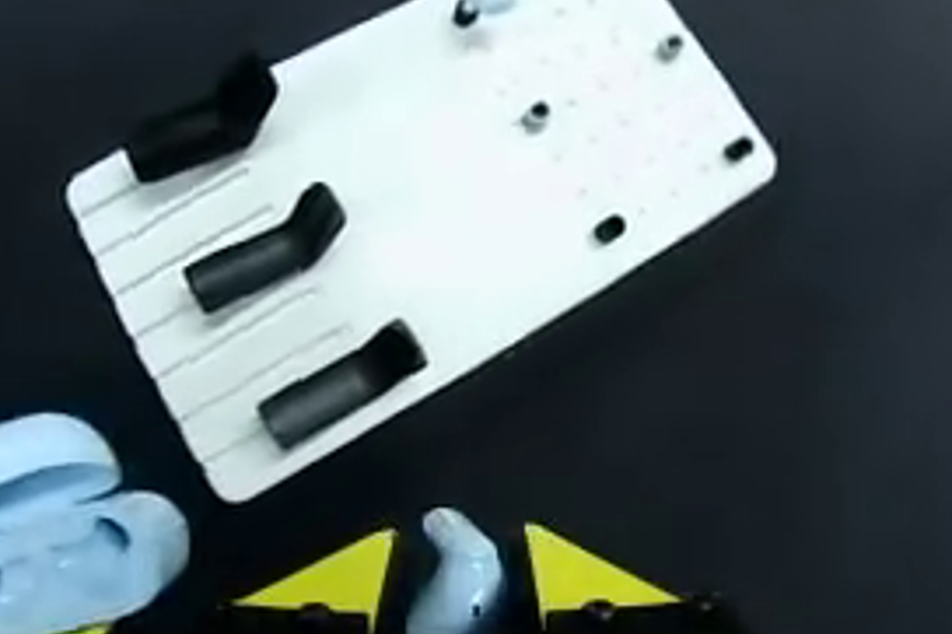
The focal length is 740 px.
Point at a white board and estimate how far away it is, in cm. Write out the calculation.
Pixel: (561, 176)
Edges: (331, 39), (508, 350)
Span in the image = sqrt((508 - 331)^2 + (350 - 39)^2) = 358 px
Physical span ≈ 16.0 cm
Distance = focal length * physical span / span in the image = 740 * 16.0 / 358 = 33.1 cm
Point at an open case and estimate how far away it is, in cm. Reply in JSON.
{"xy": [54, 537], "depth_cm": 11.8}
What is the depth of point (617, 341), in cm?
31.6
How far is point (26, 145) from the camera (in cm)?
29.4
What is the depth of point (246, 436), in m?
0.282
